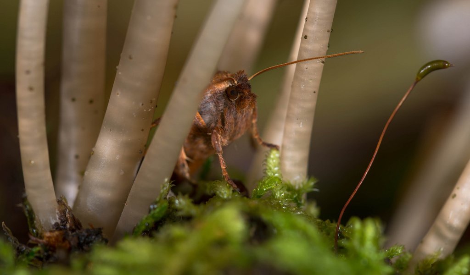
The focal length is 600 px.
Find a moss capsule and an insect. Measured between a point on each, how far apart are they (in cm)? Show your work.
Moss capsule: pixel (431, 68), depth ≈ 4.7 cm
Insect: pixel (224, 119), depth ≈ 5.6 cm
Gap across the image ≈ 1.7 cm
Depth gap = 5.6 − 4.7 = 0.9 cm
Distance = √(gap across the image² + depth gap²) = √(1.7² + 0.9²) = 1.9 cm
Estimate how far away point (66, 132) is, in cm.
6.0
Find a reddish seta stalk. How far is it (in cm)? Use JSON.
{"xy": [417, 78], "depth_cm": 4.7}
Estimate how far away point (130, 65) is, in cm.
4.7
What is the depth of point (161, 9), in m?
0.045
